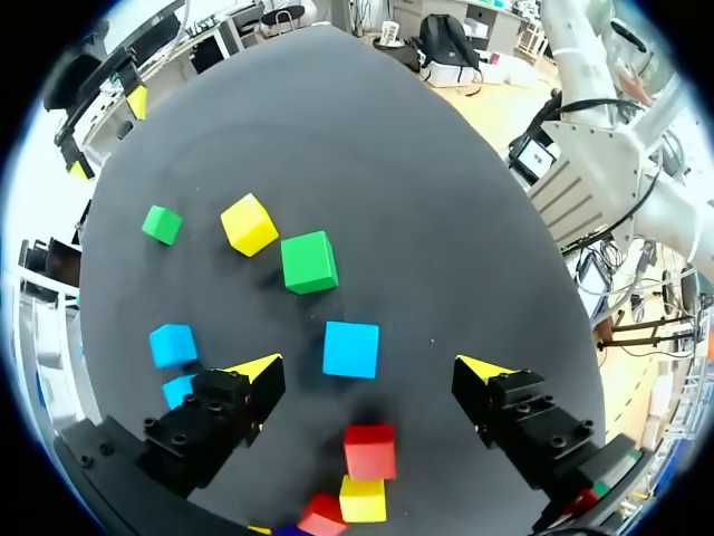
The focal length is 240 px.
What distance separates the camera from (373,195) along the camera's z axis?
0.594 ft

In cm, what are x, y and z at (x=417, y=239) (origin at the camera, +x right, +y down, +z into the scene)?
(3.7, -2.5, 17.2)

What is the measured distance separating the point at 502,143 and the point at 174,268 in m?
1.555

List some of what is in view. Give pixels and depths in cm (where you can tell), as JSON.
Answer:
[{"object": "red cube", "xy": [370, 451], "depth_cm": 11.0}, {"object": "green cube", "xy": [309, 261], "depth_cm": 13.8}, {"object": "yellow cube", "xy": [362, 498]}]

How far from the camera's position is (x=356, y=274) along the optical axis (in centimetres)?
16.7

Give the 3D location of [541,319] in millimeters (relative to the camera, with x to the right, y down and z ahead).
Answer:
(145, 39, 154)

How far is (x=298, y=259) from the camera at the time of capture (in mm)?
138

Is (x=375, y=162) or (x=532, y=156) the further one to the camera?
(x=532, y=156)

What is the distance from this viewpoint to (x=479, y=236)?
17.1 cm

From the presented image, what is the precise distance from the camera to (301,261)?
0.452 feet

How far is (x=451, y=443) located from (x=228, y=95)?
0.501m

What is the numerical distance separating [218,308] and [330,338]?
0.353ft

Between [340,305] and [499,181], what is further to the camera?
[499,181]

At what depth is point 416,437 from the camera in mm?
137

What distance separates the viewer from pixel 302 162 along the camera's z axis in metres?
0.192

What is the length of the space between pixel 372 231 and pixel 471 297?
8.9 centimetres

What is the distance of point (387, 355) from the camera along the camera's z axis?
153 mm
